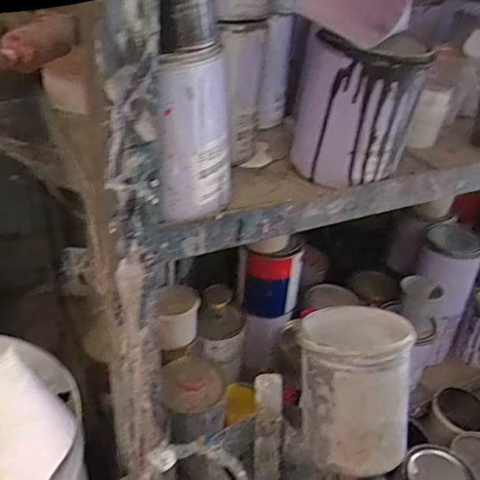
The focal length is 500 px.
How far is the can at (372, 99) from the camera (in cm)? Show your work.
Endpoints: (330, 31), (330, 187)
Actual span ≈ 14.6 cm
Span in pixels = 187 − 31 = 156 px
Depth = focal length × actual span ÷ span in pixels = 500 × 14.6 ÷ 156 = 46.8 cm
